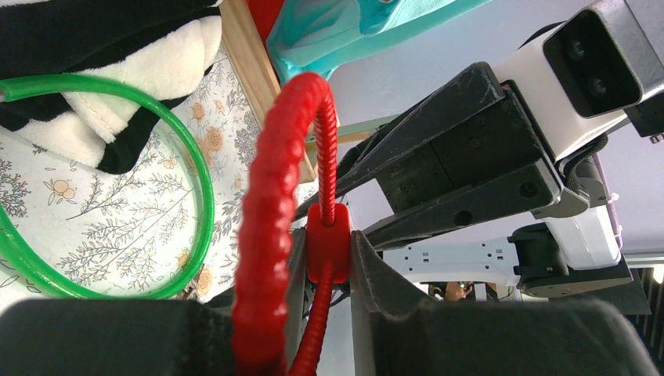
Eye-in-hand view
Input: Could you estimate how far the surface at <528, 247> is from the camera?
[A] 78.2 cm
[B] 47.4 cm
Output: B
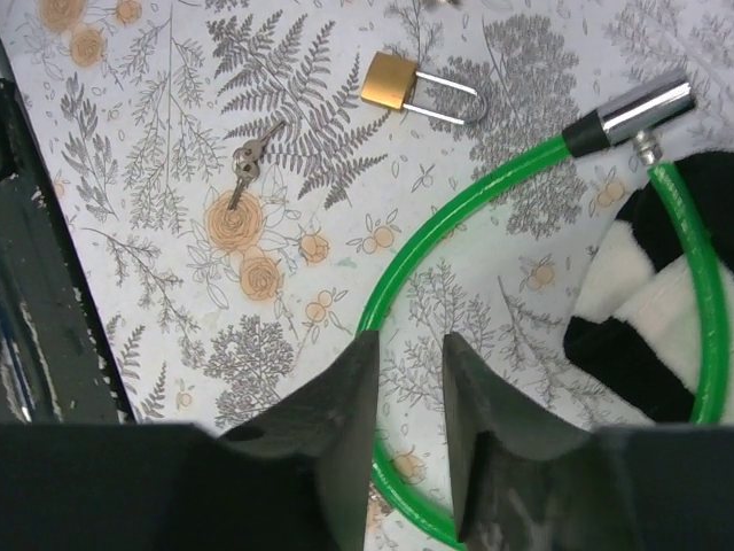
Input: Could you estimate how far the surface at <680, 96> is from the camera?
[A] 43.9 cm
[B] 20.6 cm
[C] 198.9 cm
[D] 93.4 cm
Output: B
